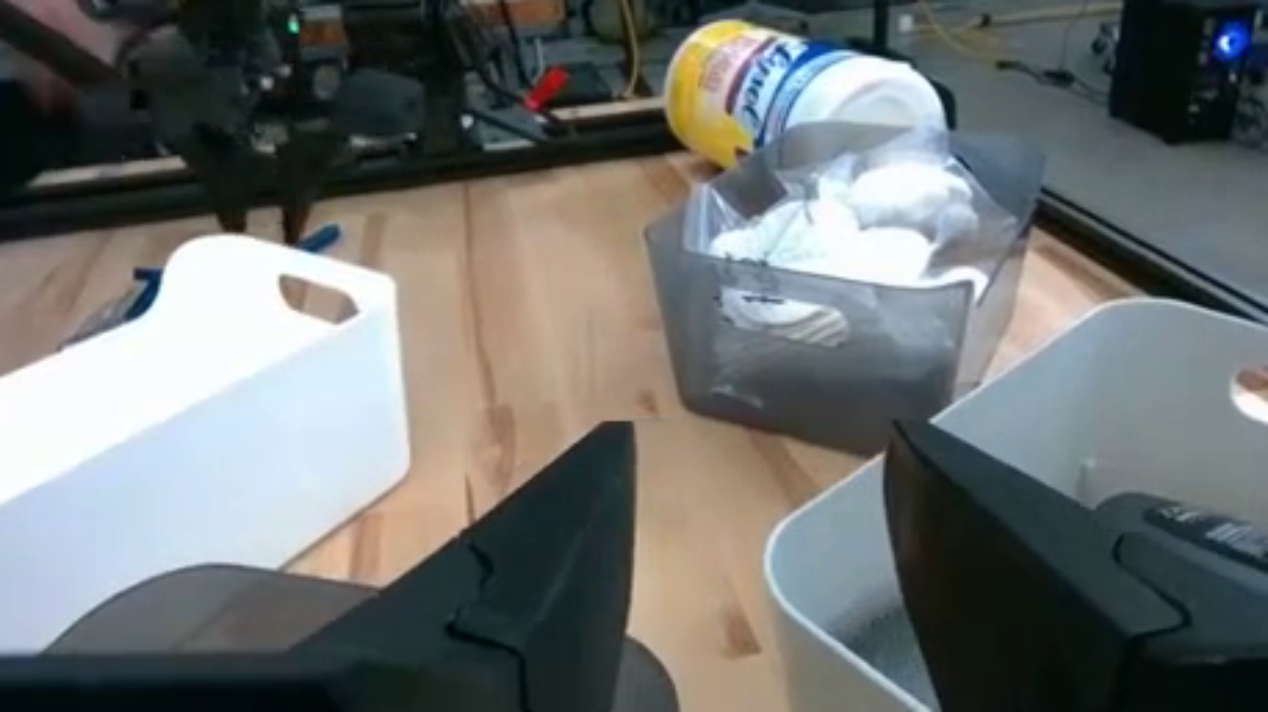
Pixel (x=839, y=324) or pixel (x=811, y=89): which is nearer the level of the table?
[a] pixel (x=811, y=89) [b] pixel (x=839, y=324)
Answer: [b]
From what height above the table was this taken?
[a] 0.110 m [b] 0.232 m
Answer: [b]
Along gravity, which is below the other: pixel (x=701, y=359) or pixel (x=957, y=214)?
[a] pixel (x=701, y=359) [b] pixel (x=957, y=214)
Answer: [a]
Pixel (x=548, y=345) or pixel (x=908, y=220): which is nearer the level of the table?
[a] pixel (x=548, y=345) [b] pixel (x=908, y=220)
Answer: [a]
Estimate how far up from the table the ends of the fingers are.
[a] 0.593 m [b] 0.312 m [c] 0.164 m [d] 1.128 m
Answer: [c]
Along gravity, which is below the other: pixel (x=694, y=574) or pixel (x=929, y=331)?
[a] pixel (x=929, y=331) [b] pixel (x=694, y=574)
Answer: [b]
